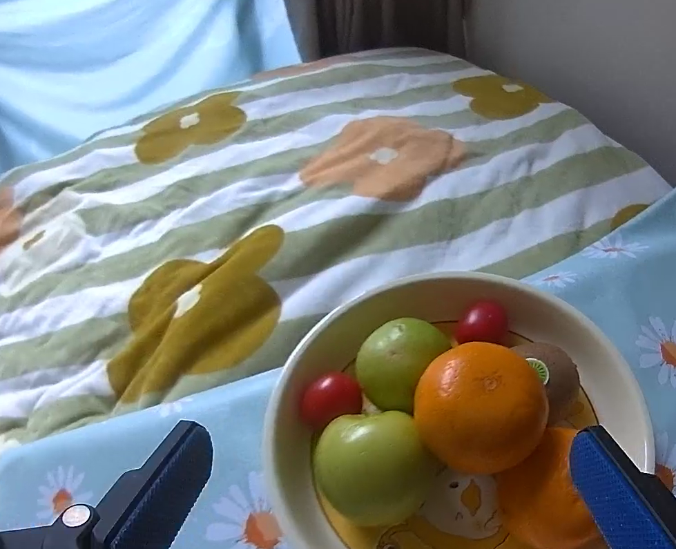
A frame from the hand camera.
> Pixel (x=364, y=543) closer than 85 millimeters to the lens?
No.
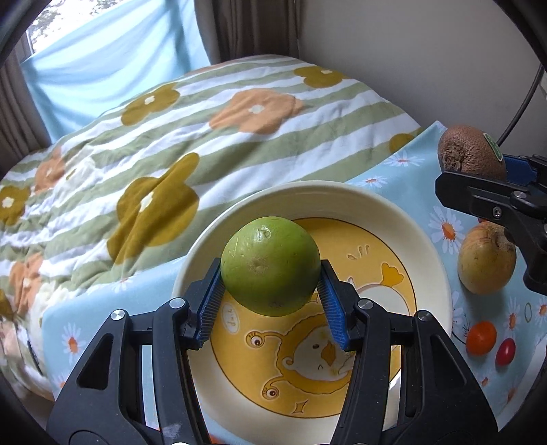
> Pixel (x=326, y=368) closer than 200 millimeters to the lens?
Yes.
